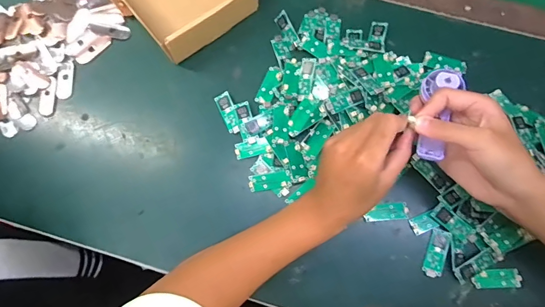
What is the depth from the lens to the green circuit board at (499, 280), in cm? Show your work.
Edge pixels: (470, 279), (522, 277)
Real size across the view ≈ 5.6 cm
Apparent size = sqrt((522 - 470)^2 + (279 - 277)^2) = 52 px
Focal length ≈ 360 px
Distance from the camera = focal length * real size / apparent size = 360 * 5.6 / 52 = 38.8 cm
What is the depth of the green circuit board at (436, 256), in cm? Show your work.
Edge pixels: (442, 229), (430, 277)
Real size across the view ≈ 5.4 cm
Apparent size = sqrt((442 - 430)^2 + (277 - 229)^2) = 49 px
Distance from the camera = focal length * real size / apparent size = 360 * 5.4 / 49 = 39.7 cm
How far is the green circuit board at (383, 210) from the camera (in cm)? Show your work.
Edge pixels: (364, 215), (408, 211)
Real size across the view ≈ 5.1 cm
Apparent size = sqrt((408 - 364)^2 + (215 - 211)^2) = 44 px
Distance from the camera = focal length * real size / apparent size = 360 * 5.1 / 44 = 41.7 cm
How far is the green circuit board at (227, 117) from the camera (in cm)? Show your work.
Edge pixels: (220, 94), (237, 132)
Real size across the view ≈ 5.1 cm
Apparent size = sqrt((237 - 220)^2 + (132 - 94)^2) = 42 px
Distance from the camera = focal length * real size / apparent size = 360 * 5.1 / 42 = 43.7 cm
